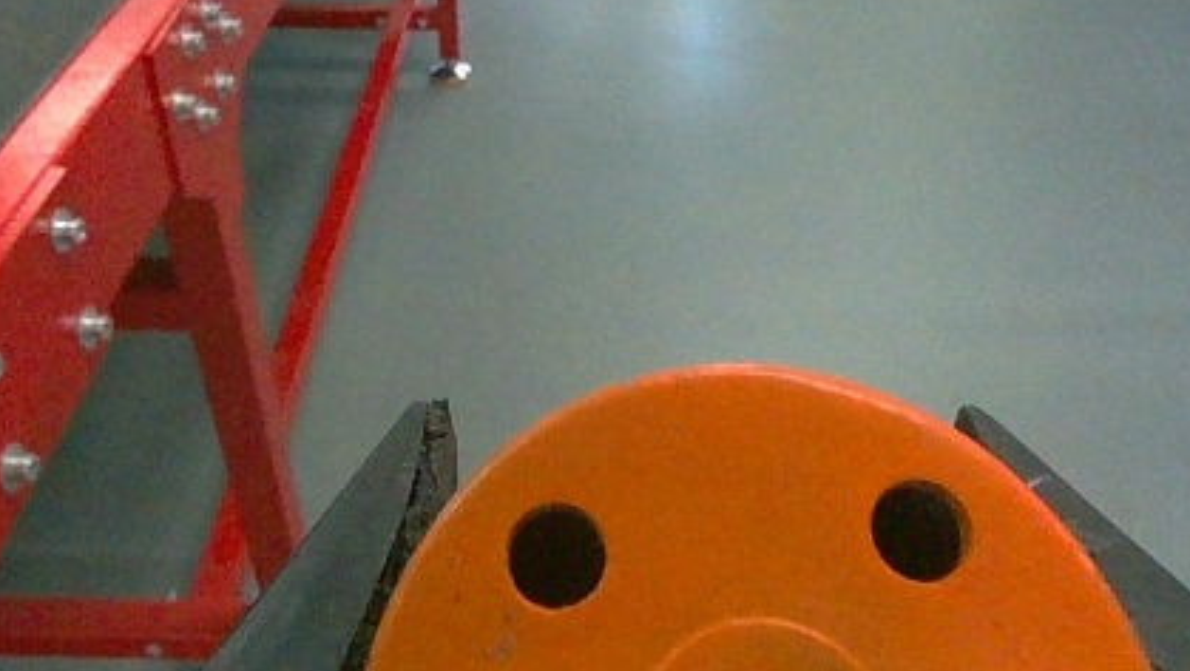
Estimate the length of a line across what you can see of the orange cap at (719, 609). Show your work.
Real span ~ 4.2 cm
Edge pixels: (387, 609), (1123, 609)
Span in pixels = 1123 - 387 = 736 px
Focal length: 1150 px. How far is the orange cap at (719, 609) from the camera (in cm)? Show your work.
Distance = focal length * real span / span in pixels = 1150 * 4.2 / 736 = 6.6 cm
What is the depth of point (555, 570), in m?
0.068
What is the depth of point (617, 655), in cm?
6.3
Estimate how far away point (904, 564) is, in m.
0.068
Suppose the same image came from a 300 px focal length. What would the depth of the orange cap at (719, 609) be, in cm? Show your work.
Distance = focal length * real span / span in pixels = 300 * 4.2 / 736 = 1.7 cm
